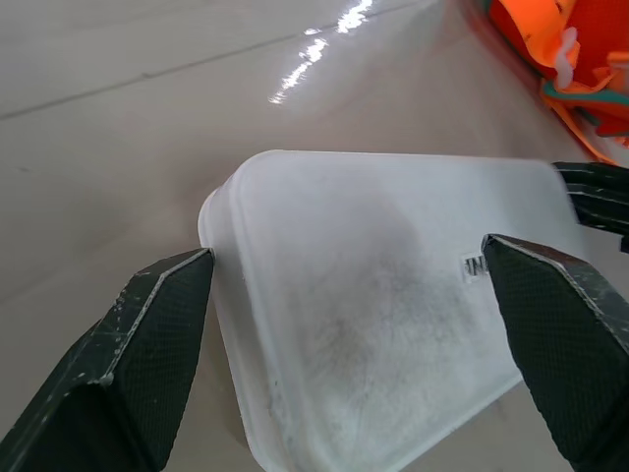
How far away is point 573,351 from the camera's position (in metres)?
0.07

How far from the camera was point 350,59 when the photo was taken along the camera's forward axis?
0.20 m

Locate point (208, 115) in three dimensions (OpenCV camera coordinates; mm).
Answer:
(-37, -43, 136)

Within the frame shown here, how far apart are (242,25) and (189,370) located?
146 mm

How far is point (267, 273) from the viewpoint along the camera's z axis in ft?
0.30

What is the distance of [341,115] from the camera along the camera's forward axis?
0.18 meters

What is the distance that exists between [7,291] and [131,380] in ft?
0.17

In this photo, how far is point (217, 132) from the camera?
135 mm

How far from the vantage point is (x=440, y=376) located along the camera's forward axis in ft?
0.37

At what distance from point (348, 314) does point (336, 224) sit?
2.4 centimetres

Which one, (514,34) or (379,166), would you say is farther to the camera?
(514,34)

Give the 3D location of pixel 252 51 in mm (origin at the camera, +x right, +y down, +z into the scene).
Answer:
(-26, -78, 162)

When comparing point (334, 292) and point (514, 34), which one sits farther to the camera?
point (514, 34)

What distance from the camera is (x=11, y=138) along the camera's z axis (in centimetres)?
10.0

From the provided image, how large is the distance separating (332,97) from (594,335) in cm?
14.7

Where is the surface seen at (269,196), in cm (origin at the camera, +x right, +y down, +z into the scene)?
(-1.1, -1.0, 9.8)

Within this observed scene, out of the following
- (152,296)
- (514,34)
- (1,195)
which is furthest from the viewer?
(514,34)

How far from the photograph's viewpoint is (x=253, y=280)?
0.09 m

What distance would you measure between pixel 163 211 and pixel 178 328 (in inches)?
1.89

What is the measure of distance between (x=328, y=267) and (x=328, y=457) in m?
0.04

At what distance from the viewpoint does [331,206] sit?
0.353 ft

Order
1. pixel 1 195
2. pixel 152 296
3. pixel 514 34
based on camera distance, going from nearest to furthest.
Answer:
1. pixel 152 296
2. pixel 1 195
3. pixel 514 34

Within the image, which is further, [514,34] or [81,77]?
[514,34]
